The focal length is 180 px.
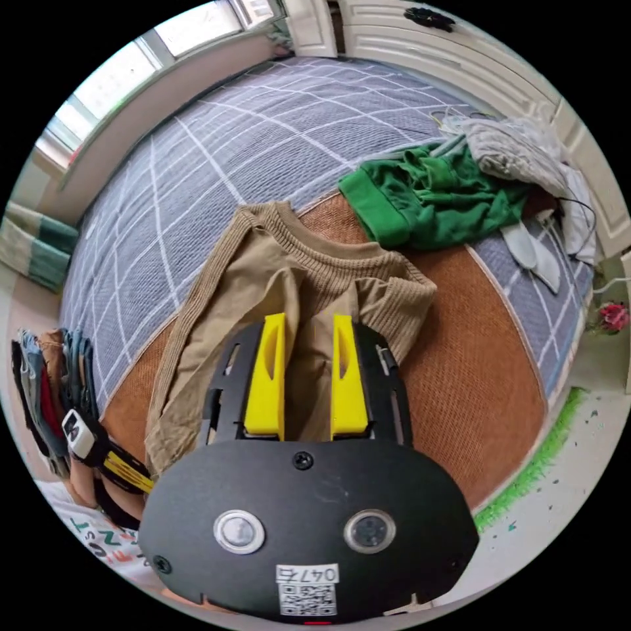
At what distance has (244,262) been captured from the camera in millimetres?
317

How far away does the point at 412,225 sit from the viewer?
25.7 cm

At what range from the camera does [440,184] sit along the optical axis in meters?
0.258

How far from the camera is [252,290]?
31.1 cm

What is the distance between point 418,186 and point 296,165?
29.8cm

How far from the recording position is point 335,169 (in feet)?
1.149

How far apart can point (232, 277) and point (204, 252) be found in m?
0.141

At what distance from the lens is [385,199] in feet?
0.866

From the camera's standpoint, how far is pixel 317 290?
0.970ft

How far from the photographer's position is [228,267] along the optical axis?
1.066 feet

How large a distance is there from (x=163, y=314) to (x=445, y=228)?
655 mm

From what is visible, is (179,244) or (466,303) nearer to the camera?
(466,303)

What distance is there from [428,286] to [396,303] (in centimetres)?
5.6

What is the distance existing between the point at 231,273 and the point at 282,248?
0.111 metres

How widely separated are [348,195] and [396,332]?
0.246 metres

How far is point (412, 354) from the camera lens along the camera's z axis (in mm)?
275

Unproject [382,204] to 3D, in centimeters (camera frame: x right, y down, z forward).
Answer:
(11.1, -19.9, 26.4)

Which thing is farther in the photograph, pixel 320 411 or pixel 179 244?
pixel 179 244

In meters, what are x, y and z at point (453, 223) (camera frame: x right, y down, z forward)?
(0.267, -0.191, 0.272)

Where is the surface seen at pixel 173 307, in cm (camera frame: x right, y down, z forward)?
(-34.8, -3.6, 36.7)

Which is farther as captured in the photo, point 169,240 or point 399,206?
point 169,240
